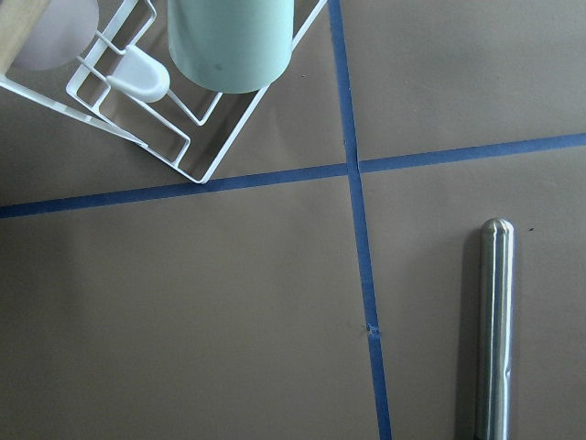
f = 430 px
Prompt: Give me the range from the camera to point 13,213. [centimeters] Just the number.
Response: 35.1

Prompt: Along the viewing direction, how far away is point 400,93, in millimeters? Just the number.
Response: 341

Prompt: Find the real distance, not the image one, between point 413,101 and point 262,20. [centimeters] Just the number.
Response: 16.7

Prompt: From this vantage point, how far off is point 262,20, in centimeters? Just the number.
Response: 21.6

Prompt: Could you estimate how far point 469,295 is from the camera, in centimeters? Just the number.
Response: 34.5

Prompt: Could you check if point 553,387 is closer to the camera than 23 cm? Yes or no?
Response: No.

